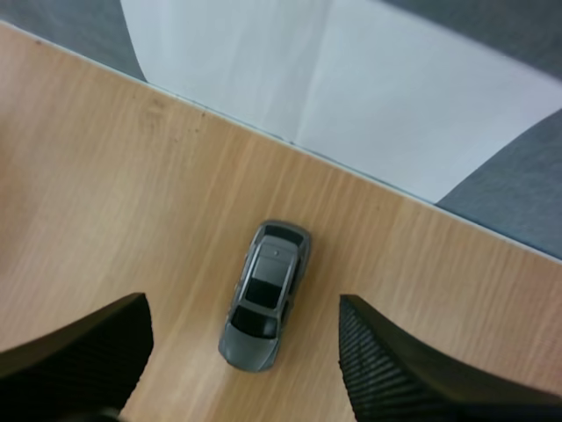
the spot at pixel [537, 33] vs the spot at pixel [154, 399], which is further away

the spot at pixel [154, 399]

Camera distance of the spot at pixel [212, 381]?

159 millimeters

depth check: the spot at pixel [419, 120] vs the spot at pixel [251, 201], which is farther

the spot at pixel [251, 201]

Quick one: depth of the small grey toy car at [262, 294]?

140 millimeters

